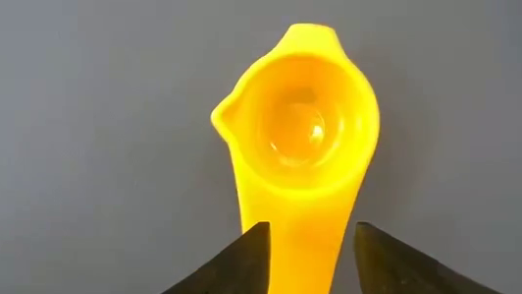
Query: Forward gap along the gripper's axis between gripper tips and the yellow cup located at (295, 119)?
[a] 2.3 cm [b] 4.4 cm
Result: [b] 4.4 cm
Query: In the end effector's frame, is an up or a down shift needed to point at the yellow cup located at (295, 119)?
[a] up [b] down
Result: [a] up
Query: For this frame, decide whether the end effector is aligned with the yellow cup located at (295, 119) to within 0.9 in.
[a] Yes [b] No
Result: [b] No
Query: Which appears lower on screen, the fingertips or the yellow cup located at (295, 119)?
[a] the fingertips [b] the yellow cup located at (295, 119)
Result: [a] the fingertips
